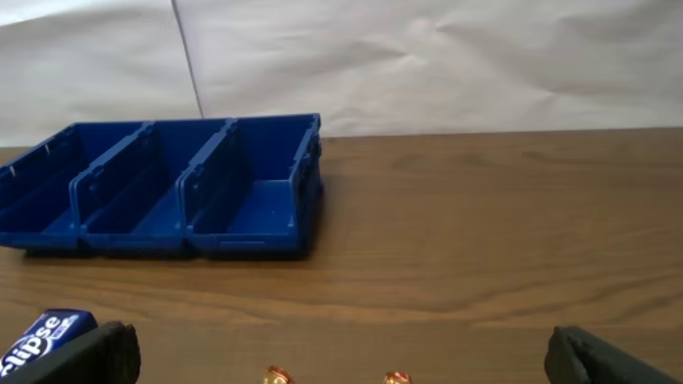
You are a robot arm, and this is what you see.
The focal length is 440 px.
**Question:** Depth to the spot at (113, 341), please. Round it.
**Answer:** 0.09 meters

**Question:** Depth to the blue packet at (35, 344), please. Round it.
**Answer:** 0.30 meters

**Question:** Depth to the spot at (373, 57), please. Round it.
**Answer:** 0.56 meters

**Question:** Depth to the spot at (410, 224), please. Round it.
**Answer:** 0.43 meters

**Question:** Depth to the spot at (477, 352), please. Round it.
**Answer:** 0.29 meters

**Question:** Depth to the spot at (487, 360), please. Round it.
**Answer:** 0.29 meters

